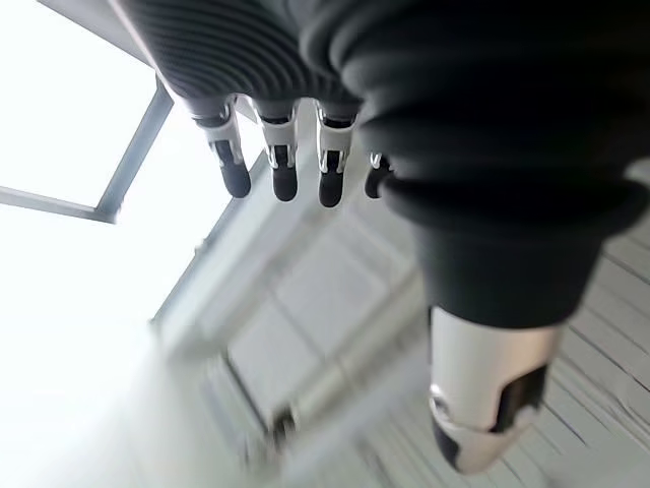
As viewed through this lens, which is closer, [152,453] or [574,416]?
[574,416]

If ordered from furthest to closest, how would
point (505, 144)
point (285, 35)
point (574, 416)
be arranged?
point (574, 416) → point (285, 35) → point (505, 144)

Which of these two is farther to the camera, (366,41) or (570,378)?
(570,378)

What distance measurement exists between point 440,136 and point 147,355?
1730mm

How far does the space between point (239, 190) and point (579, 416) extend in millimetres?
1067

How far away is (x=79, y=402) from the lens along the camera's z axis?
1.120m

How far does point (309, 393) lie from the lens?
1262 mm

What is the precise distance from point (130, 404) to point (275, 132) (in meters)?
1.480

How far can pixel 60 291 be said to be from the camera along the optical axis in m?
1.333

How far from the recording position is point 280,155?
0.169 m

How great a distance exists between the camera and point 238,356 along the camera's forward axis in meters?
1.420

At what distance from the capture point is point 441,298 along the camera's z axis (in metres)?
0.069

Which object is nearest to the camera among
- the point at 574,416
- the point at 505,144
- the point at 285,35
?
the point at 505,144

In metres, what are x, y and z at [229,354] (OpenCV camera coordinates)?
(-0.468, 0.418, 1.444)

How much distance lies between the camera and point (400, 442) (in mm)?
1078

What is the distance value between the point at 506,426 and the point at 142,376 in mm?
1621

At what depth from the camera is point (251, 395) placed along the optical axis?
4.481 feet

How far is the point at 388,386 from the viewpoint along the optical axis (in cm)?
112.6

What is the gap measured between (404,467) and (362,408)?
223 mm

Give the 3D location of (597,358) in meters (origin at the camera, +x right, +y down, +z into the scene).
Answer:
(0.704, 0.255, 0.843)

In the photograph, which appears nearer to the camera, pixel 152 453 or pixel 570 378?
pixel 570 378

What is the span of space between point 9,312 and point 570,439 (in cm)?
181.4

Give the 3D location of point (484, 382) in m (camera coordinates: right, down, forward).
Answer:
(0.034, 0.027, 0.072)
